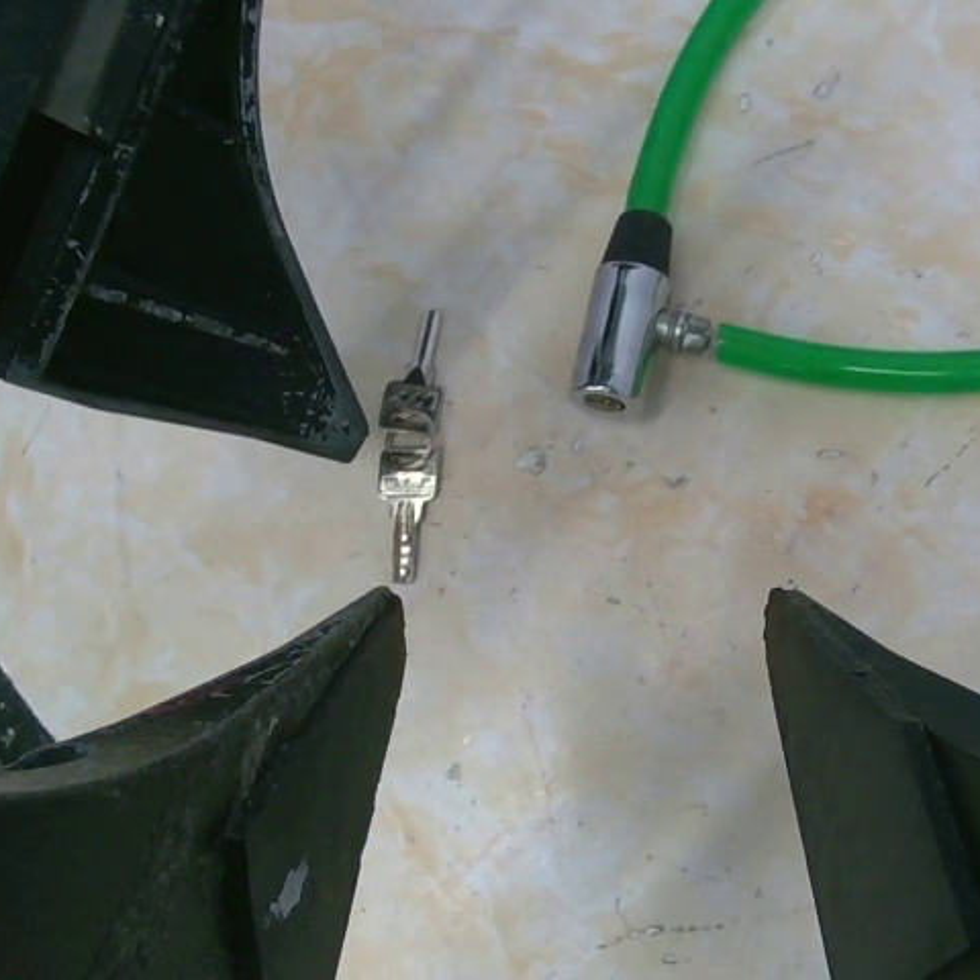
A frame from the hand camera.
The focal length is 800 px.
Q1. At what distance from the camera does the small key at 413,403 appear?
[a] 164 mm
[b] 73 mm
[c] 246 mm
[d] 110 mm
A1. [c] 246 mm

Q2. Is the pointing axis of your fingers within 30 mm of the small key at 413,403?
[a] No
[b] Yes
A2. [a] No

